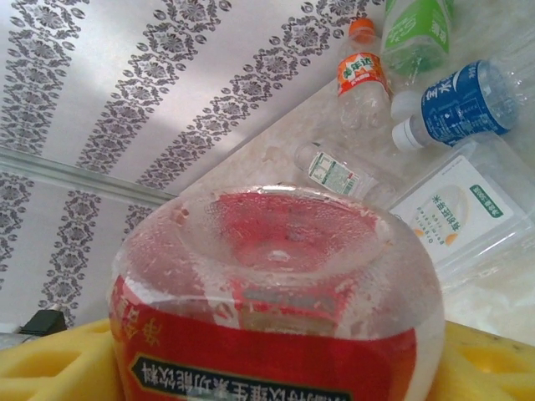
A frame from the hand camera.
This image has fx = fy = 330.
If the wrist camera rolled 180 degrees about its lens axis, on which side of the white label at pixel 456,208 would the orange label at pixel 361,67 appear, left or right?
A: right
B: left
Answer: A
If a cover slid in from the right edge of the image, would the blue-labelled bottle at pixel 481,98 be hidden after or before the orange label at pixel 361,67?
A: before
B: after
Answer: A
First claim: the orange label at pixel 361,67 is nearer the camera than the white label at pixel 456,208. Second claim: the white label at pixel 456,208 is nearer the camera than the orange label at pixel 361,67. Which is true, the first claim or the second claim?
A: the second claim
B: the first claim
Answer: A
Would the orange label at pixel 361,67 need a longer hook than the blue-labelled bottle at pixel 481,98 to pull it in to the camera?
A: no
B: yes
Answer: B
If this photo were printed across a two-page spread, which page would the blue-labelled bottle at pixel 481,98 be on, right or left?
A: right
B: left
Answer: A
